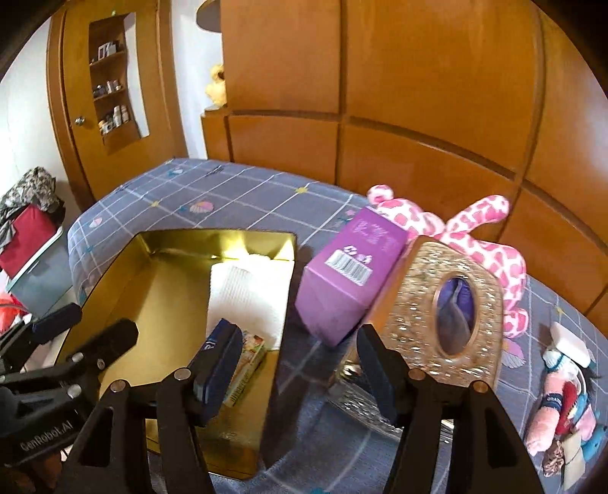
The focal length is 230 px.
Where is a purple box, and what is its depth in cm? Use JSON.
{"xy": [350, 281], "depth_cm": 17.8}
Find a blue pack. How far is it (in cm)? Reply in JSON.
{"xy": [247, 357], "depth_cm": 20.1}
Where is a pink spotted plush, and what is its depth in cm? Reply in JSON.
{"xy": [497, 258], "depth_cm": 18.6}
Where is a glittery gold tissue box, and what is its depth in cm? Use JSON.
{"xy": [448, 304], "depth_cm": 15.3}
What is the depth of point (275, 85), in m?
0.441
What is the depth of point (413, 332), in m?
0.133
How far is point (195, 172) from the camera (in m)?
0.624
